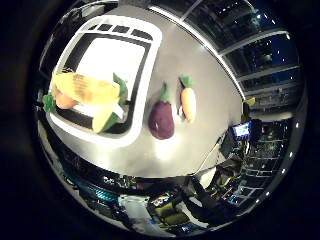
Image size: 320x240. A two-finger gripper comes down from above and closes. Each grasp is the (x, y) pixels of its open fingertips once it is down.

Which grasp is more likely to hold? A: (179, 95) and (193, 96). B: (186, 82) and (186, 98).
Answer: A

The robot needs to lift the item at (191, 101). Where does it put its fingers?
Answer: [[179, 90], [193, 90]]

